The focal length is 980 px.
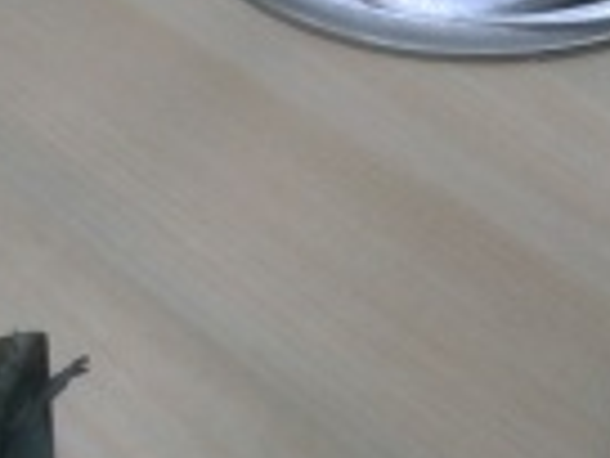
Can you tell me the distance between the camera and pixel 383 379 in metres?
0.16

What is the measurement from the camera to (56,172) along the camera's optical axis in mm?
192

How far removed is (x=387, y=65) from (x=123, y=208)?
0.06 meters

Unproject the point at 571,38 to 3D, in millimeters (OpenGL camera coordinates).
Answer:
(53, 38, -205)

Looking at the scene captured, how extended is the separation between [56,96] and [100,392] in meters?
0.07

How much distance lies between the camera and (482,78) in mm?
203

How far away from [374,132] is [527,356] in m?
0.06

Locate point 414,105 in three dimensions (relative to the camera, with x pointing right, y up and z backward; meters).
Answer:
(0.021, 0.024, -0.199)

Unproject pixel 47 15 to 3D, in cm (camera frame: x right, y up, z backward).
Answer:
(-5.8, 4.7, -22.0)

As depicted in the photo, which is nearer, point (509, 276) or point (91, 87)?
point (509, 276)

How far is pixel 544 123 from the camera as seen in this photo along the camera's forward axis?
19.5 cm

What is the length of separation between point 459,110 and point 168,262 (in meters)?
0.07

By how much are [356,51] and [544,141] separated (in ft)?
0.14

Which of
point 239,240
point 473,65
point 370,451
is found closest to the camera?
point 370,451

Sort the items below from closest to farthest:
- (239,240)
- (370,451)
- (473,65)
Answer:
(370,451) < (239,240) < (473,65)

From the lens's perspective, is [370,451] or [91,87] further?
[91,87]

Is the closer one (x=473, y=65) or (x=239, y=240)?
(x=239, y=240)

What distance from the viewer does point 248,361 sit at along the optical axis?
165 millimetres

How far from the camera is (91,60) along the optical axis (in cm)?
21.1

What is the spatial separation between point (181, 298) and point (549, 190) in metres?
0.07

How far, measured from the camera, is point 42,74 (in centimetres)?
20.9

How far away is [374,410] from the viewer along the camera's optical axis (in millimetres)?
158

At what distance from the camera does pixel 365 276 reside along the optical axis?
17.5cm
